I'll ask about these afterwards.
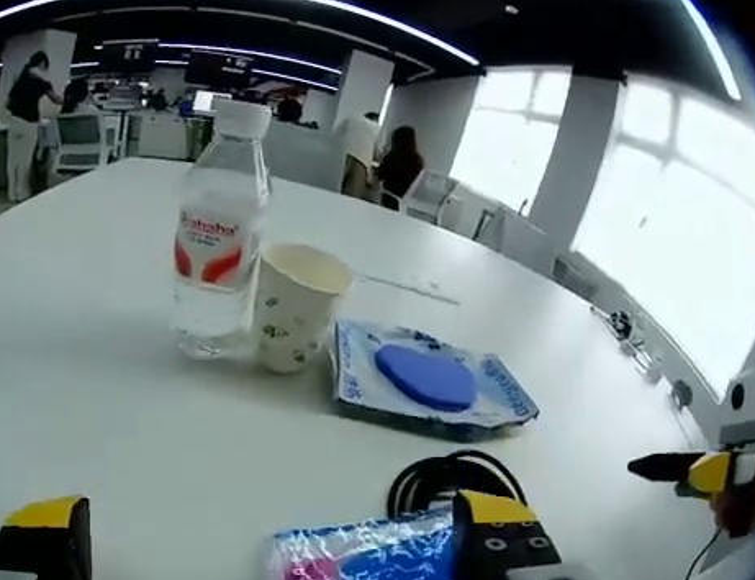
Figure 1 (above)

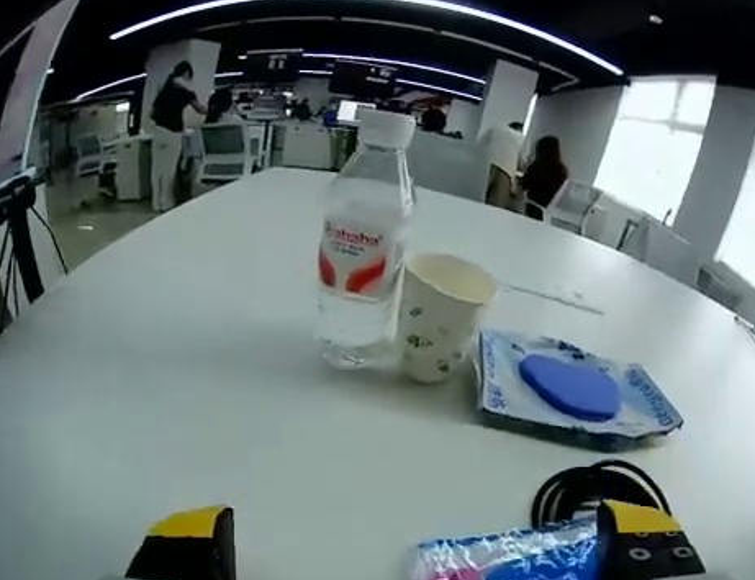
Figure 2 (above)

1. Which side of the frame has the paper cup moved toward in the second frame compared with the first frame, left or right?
Right
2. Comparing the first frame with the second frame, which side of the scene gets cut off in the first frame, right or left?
Left
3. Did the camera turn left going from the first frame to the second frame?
Yes
